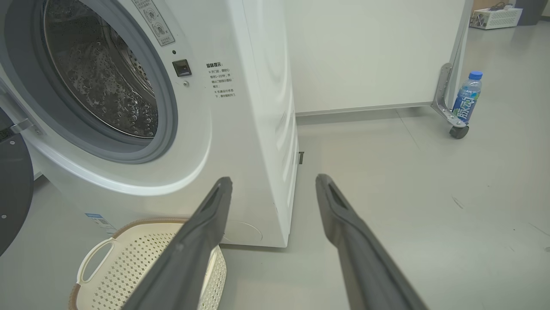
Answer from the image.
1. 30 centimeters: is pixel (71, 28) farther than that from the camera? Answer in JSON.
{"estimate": true}
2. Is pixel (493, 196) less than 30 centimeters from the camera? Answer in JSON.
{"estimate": false}
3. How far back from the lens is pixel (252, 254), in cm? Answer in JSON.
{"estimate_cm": 54.1}
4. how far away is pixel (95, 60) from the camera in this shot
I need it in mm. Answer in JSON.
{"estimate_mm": 476}
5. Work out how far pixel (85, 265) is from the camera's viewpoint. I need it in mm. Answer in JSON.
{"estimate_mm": 435}
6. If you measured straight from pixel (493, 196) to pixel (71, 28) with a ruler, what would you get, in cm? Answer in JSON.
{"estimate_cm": 109.9}
